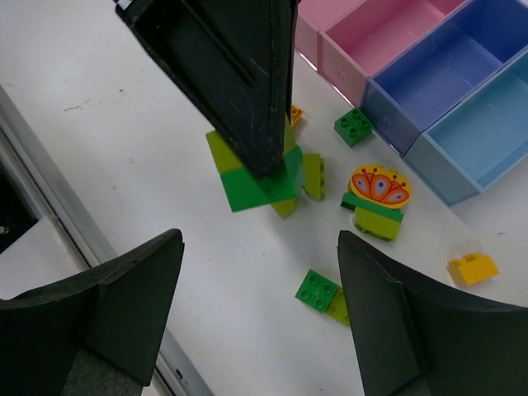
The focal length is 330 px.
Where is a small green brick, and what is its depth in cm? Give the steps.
Pixel: (316, 292)
Edge pixels: (302, 283), (331, 300)
Size in the image = √((331 - 302)² + (300 - 283)²) = 34 px
True size ≈ 3.1 cm
Distance from the camera = focal length · true size / size in the image = 330 · 3.1 / 34 = 30.1 cm
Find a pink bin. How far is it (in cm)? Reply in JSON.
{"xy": [378, 29], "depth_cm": 40.7}
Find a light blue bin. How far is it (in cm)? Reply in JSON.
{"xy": [464, 153], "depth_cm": 35.8}
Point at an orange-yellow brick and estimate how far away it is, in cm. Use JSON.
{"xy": [473, 268], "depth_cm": 30.6}
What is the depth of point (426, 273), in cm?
34.0
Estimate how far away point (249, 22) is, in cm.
12.1
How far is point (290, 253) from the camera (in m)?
0.364
